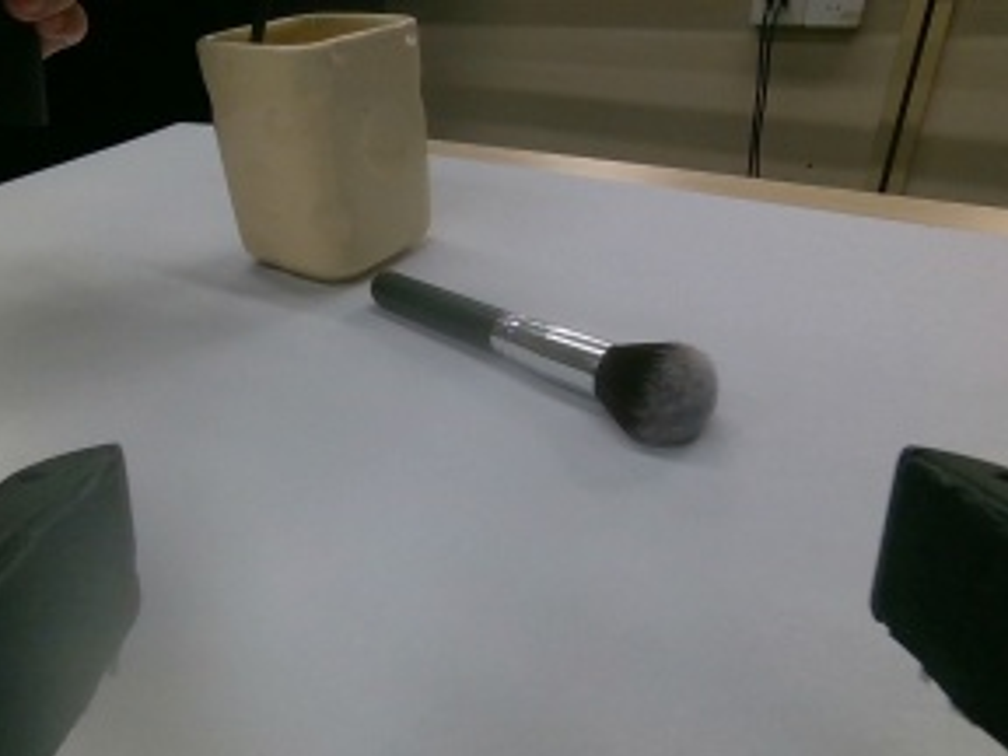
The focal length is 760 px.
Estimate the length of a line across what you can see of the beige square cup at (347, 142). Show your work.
Physical span ≈ 9.7 cm
Edges: (225, 167), (424, 127)
Span in the image = √((424 − 225)² + (167 − 127)²) = 203 px
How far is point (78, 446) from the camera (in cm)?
27.7
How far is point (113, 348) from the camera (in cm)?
33.8
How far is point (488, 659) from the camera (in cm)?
18.8
